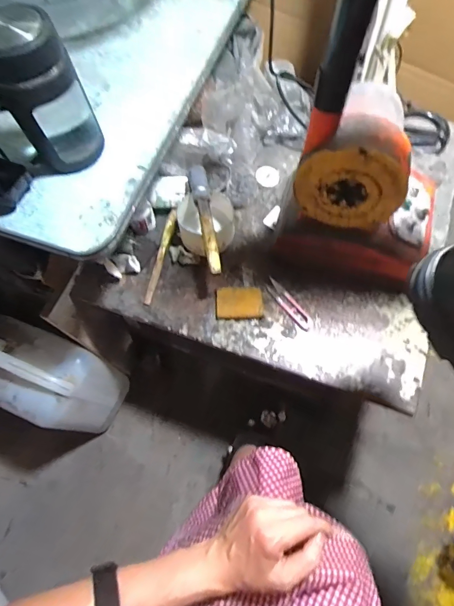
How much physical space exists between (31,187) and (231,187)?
32.8 centimetres

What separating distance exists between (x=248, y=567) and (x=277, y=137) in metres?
0.661

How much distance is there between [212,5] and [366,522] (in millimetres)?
1016

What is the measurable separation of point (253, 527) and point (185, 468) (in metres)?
0.560

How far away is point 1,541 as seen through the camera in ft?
2.607

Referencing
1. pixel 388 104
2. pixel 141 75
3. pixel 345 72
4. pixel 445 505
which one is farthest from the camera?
pixel 445 505

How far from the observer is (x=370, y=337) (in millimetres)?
539

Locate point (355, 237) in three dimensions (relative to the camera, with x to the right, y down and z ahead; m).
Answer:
(0.189, -0.097, 0.530)

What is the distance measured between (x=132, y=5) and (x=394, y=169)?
483 millimetres

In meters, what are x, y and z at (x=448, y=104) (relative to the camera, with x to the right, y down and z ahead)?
(0.456, -0.407, 0.737)

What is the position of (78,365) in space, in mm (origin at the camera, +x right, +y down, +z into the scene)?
(-270, 114, 651)

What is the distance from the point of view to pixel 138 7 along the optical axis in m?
0.552

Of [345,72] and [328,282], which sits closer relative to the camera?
[345,72]

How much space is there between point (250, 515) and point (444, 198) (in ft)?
1.968

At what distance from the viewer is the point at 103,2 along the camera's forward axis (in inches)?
21.84

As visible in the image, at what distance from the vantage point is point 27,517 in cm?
80.4

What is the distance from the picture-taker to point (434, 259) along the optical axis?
0.301 meters

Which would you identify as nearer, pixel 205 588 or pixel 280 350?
pixel 205 588

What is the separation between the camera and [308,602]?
1.214ft

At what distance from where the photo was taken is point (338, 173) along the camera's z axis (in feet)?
1.368

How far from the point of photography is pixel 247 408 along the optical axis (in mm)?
873

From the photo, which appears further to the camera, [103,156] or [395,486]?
[395,486]

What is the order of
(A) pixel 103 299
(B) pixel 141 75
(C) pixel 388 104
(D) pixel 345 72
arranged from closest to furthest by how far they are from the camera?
1. (D) pixel 345 72
2. (C) pixel 388 104
3. (B) pixel 141 75
4. (A) pixel 103 299
